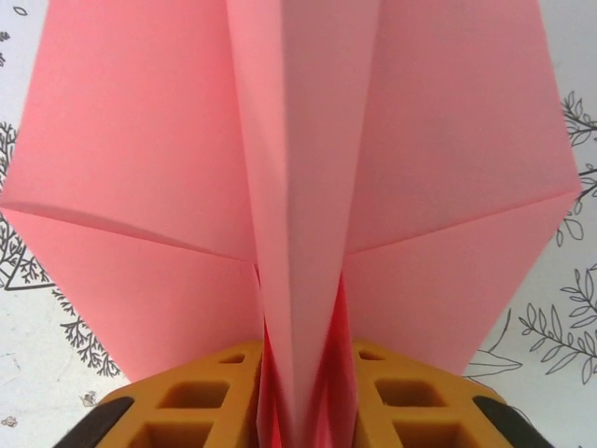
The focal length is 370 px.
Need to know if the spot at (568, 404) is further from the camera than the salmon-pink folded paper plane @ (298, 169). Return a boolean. true
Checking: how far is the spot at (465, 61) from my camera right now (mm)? 79 millimeters
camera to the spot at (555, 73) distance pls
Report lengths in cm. 8.0 centimeters
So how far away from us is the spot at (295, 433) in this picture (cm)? 7.3 centimeters
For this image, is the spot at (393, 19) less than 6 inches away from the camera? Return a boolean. true
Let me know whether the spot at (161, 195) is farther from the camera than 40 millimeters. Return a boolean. true
